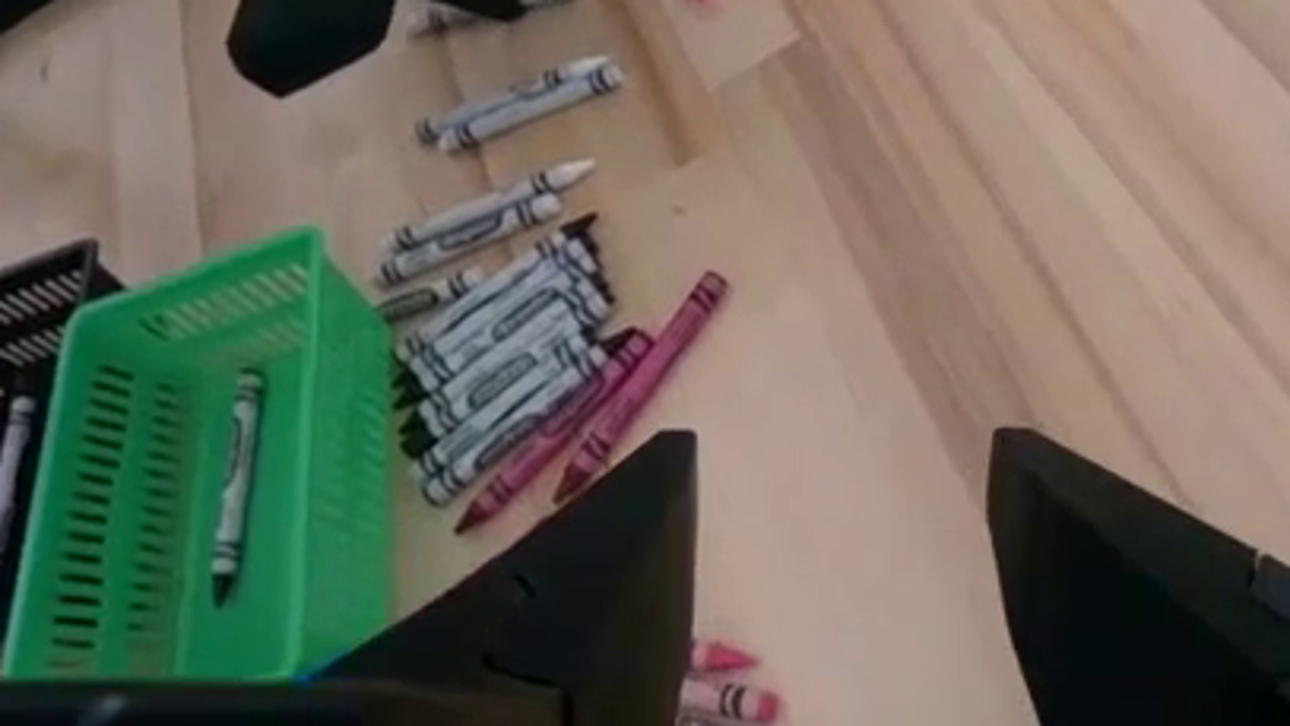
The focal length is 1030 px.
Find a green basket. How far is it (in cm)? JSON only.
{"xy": [261, 312], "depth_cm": 38.0}
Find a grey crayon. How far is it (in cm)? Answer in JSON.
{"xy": [591, 87], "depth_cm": 40.7}
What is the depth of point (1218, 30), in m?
0.33
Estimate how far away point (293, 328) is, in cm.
38.9
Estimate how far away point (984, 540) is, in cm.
29.0
